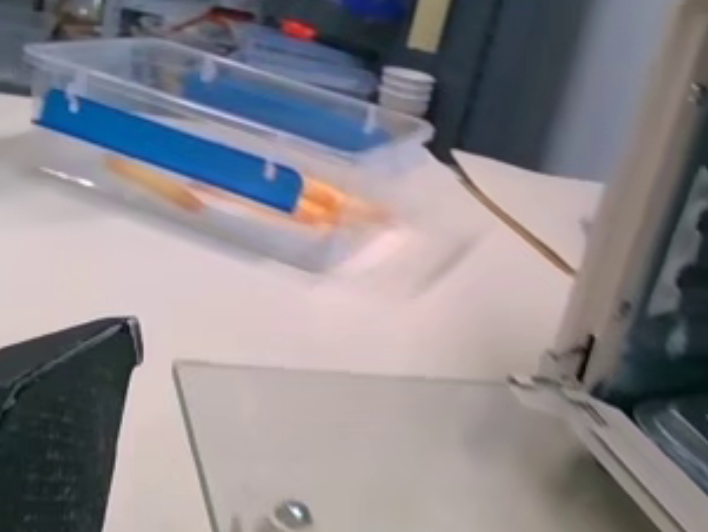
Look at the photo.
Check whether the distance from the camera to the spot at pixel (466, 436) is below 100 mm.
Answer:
no
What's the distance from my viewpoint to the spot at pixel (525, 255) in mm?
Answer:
583 mm
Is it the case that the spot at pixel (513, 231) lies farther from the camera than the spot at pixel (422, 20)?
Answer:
no
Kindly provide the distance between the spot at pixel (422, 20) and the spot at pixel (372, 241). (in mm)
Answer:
666 mm
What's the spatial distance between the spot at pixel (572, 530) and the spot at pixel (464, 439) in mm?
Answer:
59 mm
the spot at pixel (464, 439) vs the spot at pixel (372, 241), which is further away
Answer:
the spot at pixel (372, 241)
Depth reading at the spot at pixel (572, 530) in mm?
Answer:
304 mm
